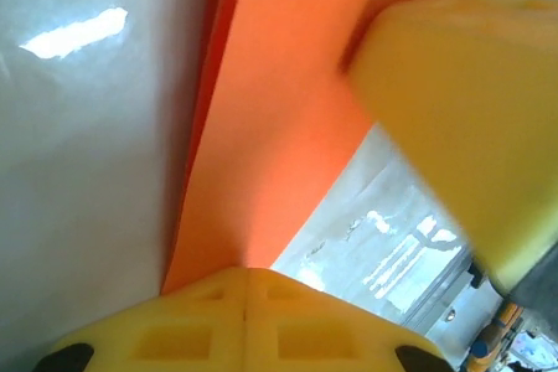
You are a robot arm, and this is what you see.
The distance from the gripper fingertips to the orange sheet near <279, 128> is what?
Close to 38 mm.

